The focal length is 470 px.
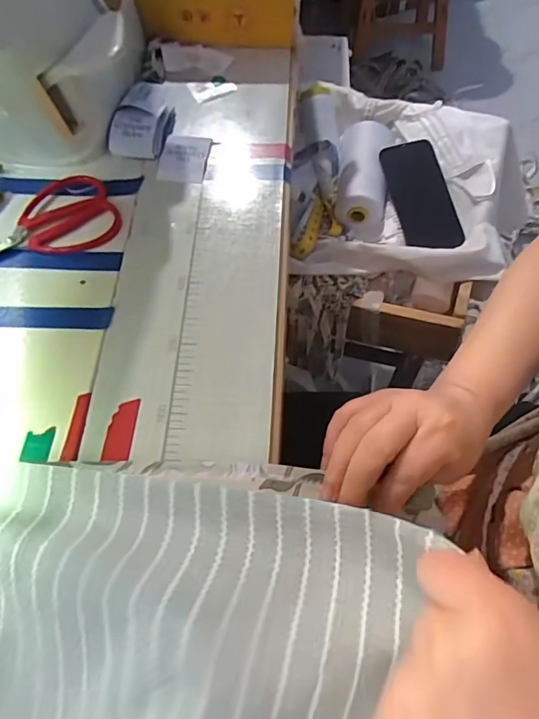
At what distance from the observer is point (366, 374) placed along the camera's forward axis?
1.052 meters

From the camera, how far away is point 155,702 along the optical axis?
21.3cm

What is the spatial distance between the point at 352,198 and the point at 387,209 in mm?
59

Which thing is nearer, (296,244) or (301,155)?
(296,244)

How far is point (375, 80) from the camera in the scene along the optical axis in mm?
1604

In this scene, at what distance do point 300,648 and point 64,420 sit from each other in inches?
7.92

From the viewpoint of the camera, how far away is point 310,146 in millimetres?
712

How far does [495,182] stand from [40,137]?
54.1 cm

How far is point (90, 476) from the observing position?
0.281 metres

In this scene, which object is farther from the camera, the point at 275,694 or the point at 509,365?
the point at 509,365

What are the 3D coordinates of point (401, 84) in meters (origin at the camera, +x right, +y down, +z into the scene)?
(0.461, -0.945, 1.554)

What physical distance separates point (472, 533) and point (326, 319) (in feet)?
1.021

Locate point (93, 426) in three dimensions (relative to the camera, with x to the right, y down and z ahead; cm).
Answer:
(-10.8, 4.2, 31.5)

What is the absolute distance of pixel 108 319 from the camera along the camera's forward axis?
349mm

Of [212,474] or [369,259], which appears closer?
[212,474]

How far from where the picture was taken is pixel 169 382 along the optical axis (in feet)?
1.059

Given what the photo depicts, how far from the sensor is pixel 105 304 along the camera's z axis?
354 millimetres

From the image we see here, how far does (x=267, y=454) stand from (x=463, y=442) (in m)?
0.122

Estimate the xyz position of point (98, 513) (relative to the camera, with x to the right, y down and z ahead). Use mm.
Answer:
(-90, 83, 269)

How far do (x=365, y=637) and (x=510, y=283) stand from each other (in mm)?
288

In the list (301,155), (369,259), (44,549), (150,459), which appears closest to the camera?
(44,549)

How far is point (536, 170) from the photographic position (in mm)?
1343

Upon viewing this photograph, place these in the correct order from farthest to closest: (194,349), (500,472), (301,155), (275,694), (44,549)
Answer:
1. (301,155)
2. (500,472)
3. (194,349)
4. (44,549)
5. (275,694)
